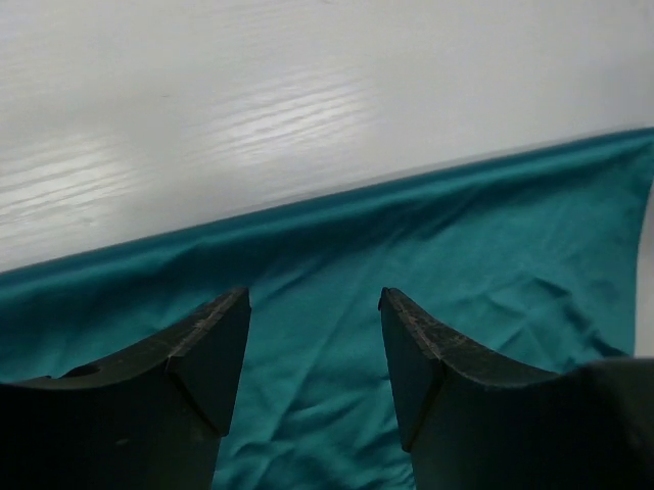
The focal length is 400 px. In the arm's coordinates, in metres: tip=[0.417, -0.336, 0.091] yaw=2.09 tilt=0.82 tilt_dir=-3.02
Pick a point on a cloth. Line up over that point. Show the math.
Cloth: pixel (514, 249)
Going straight down, the gripper lands at: (267, 262)
Error right in the image ≈ 0.182 m
Error up in the image ≈ -0.005 m (measured parallel to the ground, though from here the point appears above the landing spot)
Image right, in the arm's axes = (cos(yaw), sin(yaw)) = (cos(2.09), sin(2.09)) = (-0.496, 0.868)
Image up, in the arm's axes = (-sin(yaw), cos(yaw)) = (-0.868, -0.496)
Move = error right × image right + error up × image up = 0.182 × (-0.496, 0.868) + (-0.005) × (-0.868, -0.496) = (-0.086, 0.160) m
Target = tip + move = (0.417, -0.336) + (-0.086, 0.160) = (0.331, -0.176) m
Distance to move = √((-0.086)² + 0.160²) = 0.182 m
Lined up already (within 0.02 m)? 0.182 ≥ 0.02, so no
